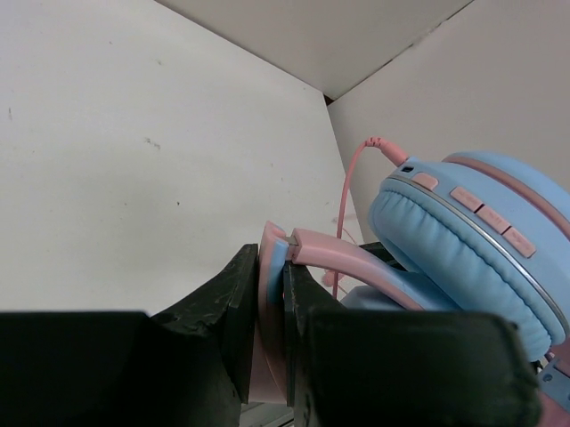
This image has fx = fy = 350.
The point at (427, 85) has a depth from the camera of 86 centimetres.
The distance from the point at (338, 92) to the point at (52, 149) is 81 centimetres.
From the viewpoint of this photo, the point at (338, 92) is 104 centimetres away.
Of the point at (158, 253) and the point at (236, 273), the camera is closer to the point at (236, 273).
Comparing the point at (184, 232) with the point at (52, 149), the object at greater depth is the point at (184, 232).
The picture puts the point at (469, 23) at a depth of 79 centimetres.
